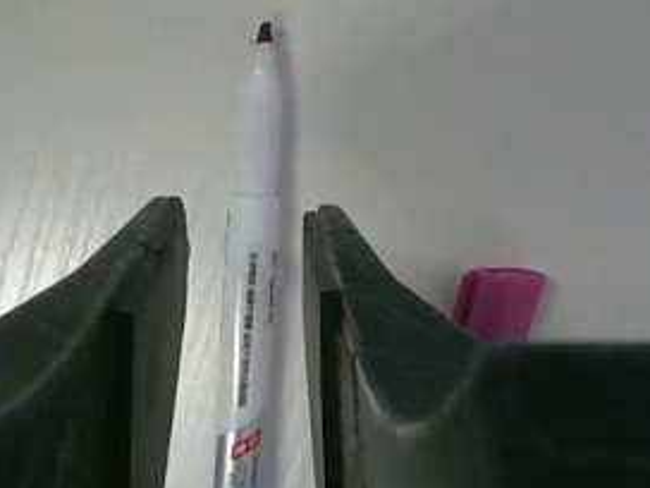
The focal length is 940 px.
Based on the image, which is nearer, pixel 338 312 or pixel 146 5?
pixel 338 312

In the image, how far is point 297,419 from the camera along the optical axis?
0.20 metres

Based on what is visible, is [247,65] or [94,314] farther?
[247,65]

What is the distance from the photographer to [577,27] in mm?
174

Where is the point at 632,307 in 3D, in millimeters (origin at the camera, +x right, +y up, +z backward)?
(58, -12, -185)

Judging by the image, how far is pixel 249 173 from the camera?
18.6 centimetres

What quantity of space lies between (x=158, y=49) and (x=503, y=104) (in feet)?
0.22

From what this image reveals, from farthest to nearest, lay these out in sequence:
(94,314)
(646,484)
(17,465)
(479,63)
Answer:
(479,63) > (94,314) > (17,465) > (646,484)

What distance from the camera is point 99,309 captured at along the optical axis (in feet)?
0.32

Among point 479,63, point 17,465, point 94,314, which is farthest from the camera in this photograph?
point 479,63

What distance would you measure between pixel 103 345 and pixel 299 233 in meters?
0.10

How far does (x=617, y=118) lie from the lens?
17.7 cm

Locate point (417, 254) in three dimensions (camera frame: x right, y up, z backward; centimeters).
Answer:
(1.8, -0.2, -18.7)

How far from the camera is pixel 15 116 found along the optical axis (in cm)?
18.8

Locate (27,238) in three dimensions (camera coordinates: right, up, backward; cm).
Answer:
(-6.2, 0.1, -19.4)

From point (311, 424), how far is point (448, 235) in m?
0.05

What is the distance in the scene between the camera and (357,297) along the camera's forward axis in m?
0.10

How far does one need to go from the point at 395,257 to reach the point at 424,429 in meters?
0.14

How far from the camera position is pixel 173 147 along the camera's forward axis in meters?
0.19

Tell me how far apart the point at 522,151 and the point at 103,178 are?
0.08 meters

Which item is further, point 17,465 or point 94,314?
point 94,314

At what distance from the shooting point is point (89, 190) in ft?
0.62

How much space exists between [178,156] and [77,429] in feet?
0.38
